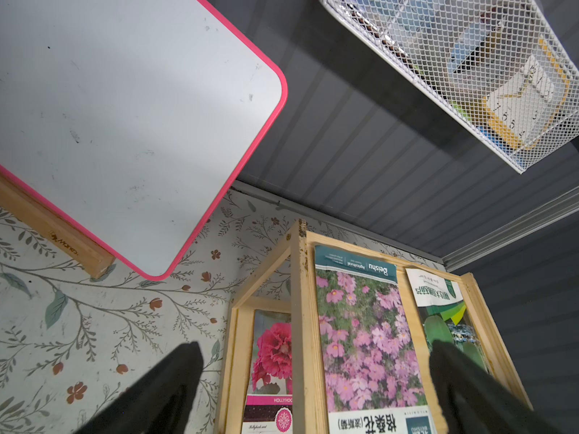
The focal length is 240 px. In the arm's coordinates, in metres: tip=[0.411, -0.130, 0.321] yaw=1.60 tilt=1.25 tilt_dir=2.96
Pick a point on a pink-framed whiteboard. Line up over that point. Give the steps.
Pink-framed whiteboard: at (125, 101)
Where the gripper would land: (180, 417)
Gap right in the picture ≈ -0.159 m
Gap up in the picture ≈ 0.229 m
Picture right, in the arm's axes = (cos(yaw), sin(yaw)) = (cos(1.60), sin(1.60)) = (-0.029, 1.000)
Picture up, in the arm's axes = (-sin(yaw), cos(yaw)) = (-1.000, -0.029)
Move = gap right · picture right + gap up · picture up = -0.159 · (-0.029, 1.000) + 0.229 · (-1.000, -0.029) = (-0.224, -0.166) m
New position = tip + move = (0.411, -0.130) + (-0.224, -0.166) = (0.187, -0.296) m
Length of the move = √((-0.224)² + (-0.166)²) = 0.279 m
Lined up before moving (within 0.02 m)? 0.279 ≥ 0.02, so no
